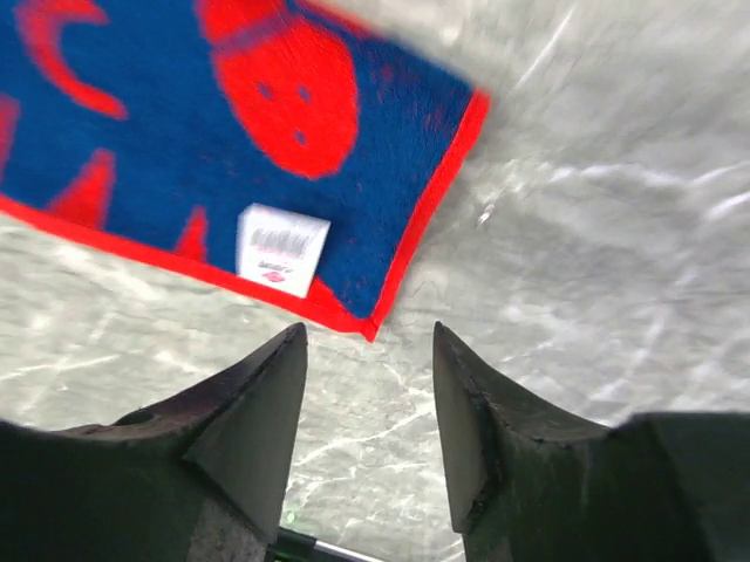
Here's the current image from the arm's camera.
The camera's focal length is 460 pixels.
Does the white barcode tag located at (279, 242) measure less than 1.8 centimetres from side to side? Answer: no
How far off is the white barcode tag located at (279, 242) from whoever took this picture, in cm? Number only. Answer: 19.7
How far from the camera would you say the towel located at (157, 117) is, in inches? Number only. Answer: 6.9
